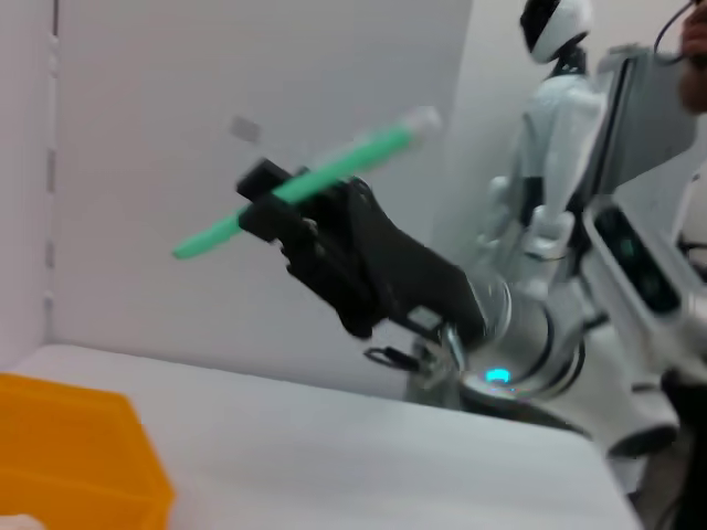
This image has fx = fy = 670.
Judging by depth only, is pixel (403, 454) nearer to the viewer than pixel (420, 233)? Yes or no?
yes

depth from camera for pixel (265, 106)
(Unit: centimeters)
68.0 centimetres

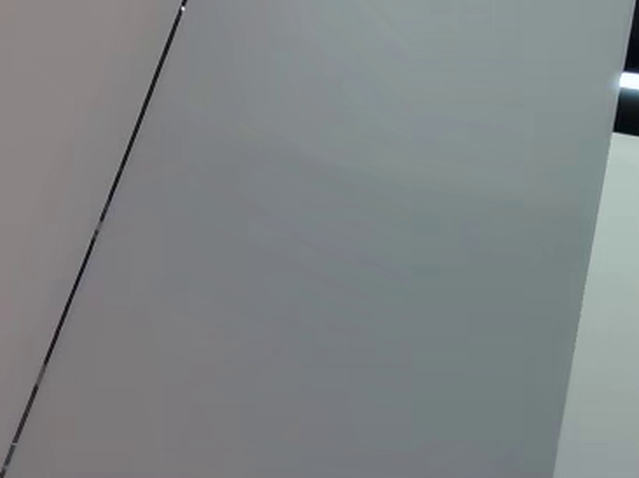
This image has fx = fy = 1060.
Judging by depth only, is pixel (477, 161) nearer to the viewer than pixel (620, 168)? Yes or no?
yes

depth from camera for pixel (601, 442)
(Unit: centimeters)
268.5 centimetres

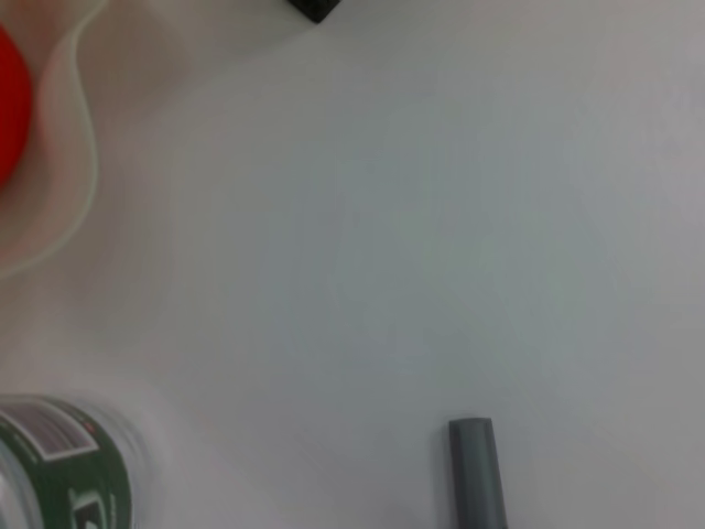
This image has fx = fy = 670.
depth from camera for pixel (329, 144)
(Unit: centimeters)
21.9 centimetres

